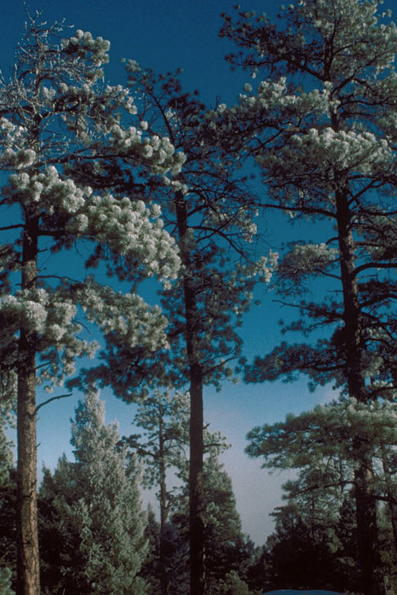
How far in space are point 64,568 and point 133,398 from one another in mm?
14830

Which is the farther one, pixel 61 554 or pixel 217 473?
pixel 217 473

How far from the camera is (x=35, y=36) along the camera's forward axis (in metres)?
14.7

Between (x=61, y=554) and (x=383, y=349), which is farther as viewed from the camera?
(x=61, y=554)

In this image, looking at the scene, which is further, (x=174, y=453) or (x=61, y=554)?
(x=174, y=453)

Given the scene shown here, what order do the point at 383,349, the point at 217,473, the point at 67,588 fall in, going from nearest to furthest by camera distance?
the point at 383,349
the point at 67,588
the point at 217,473

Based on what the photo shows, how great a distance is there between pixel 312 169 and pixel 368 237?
237cm

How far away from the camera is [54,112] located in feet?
48.5

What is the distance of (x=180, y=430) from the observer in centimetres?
3340

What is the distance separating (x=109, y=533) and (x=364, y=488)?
18.3m

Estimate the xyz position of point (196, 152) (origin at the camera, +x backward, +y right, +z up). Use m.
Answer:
(-16.91, -0.02, 3.61)

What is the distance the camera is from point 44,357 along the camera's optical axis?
1304 cm

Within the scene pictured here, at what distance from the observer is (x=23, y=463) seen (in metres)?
12.8

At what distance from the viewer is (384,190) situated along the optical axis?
13.3m

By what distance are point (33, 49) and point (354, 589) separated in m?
21.9

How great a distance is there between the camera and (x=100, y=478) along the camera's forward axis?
2874 centimetres

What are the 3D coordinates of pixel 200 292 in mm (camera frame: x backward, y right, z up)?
(-16309, 67, 126)

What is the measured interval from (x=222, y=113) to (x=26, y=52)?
14.4 feet

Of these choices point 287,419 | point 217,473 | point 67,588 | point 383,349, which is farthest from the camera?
point 217,473

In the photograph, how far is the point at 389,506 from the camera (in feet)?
42.2

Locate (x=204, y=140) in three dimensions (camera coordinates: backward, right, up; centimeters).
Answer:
(-1570, 18, 362)

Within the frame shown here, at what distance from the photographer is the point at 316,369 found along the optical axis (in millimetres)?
13110

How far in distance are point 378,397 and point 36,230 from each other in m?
7.43
